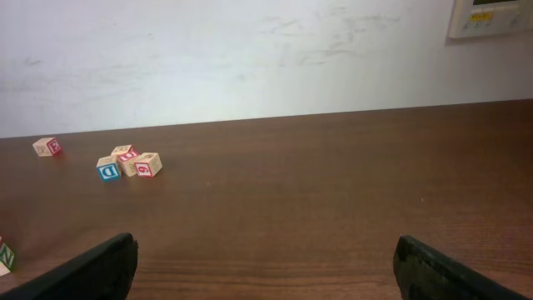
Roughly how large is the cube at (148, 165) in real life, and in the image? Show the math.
Physical span: about 4.2 cm
Opposite edges: (135, 165), (161, 165)
Span in pixels = 161 - 135 = 26 px
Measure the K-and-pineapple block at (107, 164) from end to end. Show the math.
Physical span: about 4.0 cm
Opposite edges: (105, 156), (111, 179)
Span in pixels = sqrt((111 - 105)^2 + (179 - 156)^2) = 24 px
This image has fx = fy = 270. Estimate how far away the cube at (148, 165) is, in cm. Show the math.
Depth = focal length * physical span / span in pixels = 270 * 4.2 / 26 = 43.6 cm
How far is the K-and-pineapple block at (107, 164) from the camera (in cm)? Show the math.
Depth = focal length * physical span / span in pixels = 270 * 4.0 / 24 = 45.0 cm
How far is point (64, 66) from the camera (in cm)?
59.2
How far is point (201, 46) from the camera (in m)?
0.559
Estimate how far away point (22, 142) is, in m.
0.642
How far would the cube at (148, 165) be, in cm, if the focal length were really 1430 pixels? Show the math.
Depth = focal length * physical span / span in pixels = 1430 * 4.2 / 26 = 231.0 cm
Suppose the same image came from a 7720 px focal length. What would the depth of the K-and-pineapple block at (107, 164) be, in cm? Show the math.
Depth = focal length * physical span / span in pixels = 7720 * 4.0 / 24 = 1286.7 cm
